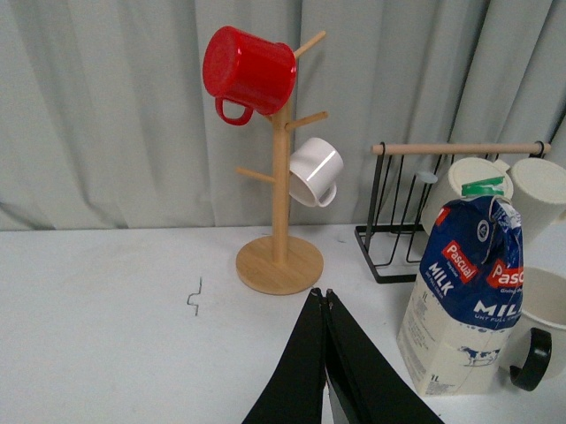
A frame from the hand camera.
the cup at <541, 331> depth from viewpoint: 0.315 meters
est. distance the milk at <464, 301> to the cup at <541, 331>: 0.100 meters
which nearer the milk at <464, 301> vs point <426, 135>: the milk at <464, 301>
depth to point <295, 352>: 0.073 meters
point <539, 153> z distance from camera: 0.479 meters
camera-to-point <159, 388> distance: 0.355 meters
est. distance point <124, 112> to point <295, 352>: 0.474 meters
